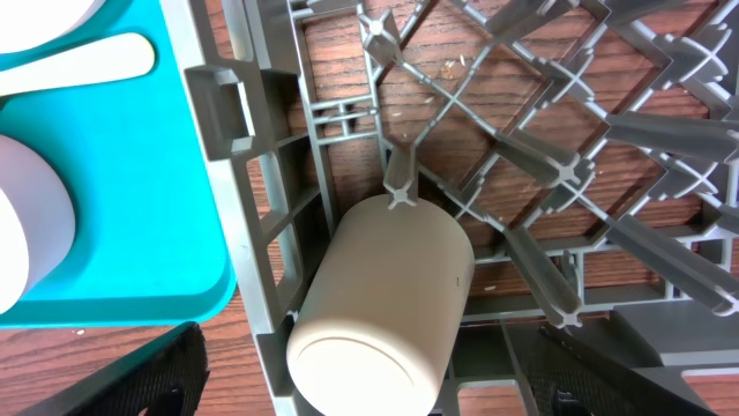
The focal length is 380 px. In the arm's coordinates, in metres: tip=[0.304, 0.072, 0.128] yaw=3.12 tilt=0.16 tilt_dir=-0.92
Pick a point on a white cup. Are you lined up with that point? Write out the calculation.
White cup: pixel (373, 335)
Where the gripper would land: (380, 254)
Error right in the picture ≈ -0.001 m
Error up in the picture ≈ -0.016 m
Picture right, in the arm's axes = (cos(yaw), sin(yaw)) = (cos(3.12), sin(3.12)) = (-1.000, 0.022)
Picture up, in the arm's axes = (-sin(yaw), cos(yaw)) = (-0.022, -1.000)
Move = error right · picture right + error up · picture up = -0.001 · (-1.000, 0.022) + (-0.016) · (-0.022, -1.000) = (0.001, 0.016) m
Goal = tip + move = (0.304, 0.072) + (0.001, 0.016) = (0.305, 0.088) m
Distance to move = √(0.001² + 0.016²) = 0.016 m
Lined up (within 0.02 m)? 0.016 < 0.02, so yes
